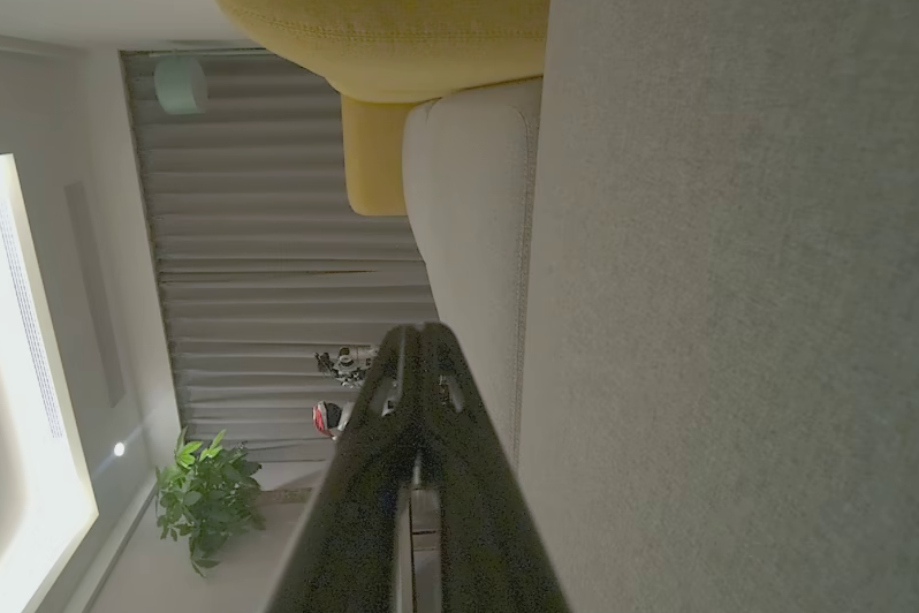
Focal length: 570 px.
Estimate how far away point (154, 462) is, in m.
4.338
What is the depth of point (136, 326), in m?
4.005
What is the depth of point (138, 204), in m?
3.752
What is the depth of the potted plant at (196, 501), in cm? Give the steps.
True size ~ 66.5 cm
Endpoints: (162, 529), (248, 460)
Apparent size = sqrt((248 - 162)**2 + (529 - 460)**2) = 110 px
Distance from the camera = focal length * true size / apparent size = 570 * 66.5 / 110 = 344.6 cm
